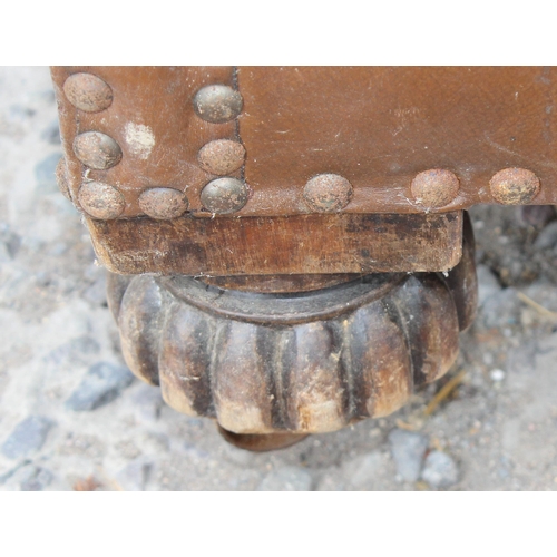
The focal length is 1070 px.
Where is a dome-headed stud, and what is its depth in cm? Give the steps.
Location: (163, 203)
Edge pixels: (139, 201), (187, 204)
Size in the image = √((187 − 139)² + (204 − 201)²) = 48 px
Physical size ≈ 1.1 cm
Distance from the camera = focal length × physical size ÷ size in the image = 1070 × 1.1 ÷ 48 = 24.5 cm
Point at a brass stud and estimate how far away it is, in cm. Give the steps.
Location: (328, 193)
Edge pixels: (304, 195), (352, 191)
Size in the image = √((352 − 304)² + (195 − 191)²) = 48 px
Physical size ≈ 1.1 cm
Distance from the camera = focal length × physical size ÷ size in the image = 1070 × 1.1 ÷ 48 = 24.5 cm
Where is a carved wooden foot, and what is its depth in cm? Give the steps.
Location: (292, 347)
Edge pixels: (125, 357), (469, 323)
Size in the image = √((469 − 125)² + (357 − 323)²) = 346 px
Physical size ≈ 9.8 cm
Distance from the camera = focal length × physical size ÷ size in the image = 1070 × 9.8 ÷ 346 = 30.3 cm
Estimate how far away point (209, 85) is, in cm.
22.3
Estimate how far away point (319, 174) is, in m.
0.24
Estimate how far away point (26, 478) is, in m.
0.36
